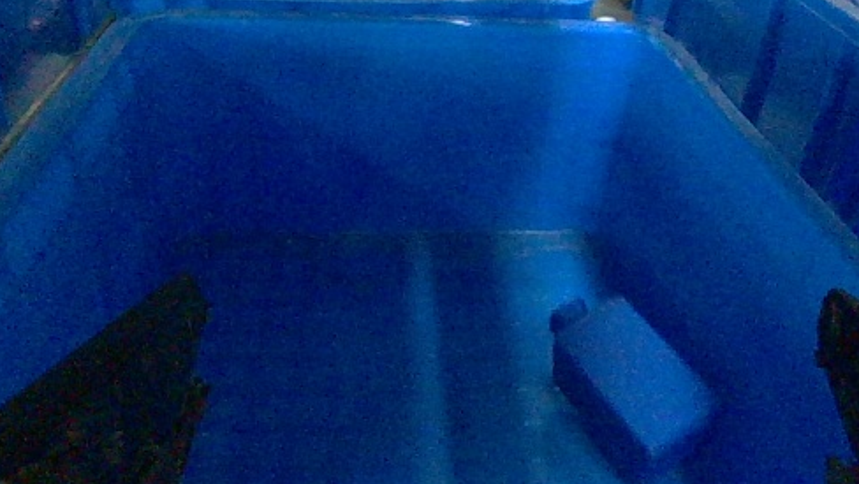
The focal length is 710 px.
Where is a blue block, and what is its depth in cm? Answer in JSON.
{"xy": [645, 407], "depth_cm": 33.1}
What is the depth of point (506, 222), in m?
0.49
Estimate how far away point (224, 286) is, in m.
0.43
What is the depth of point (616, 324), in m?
0.37
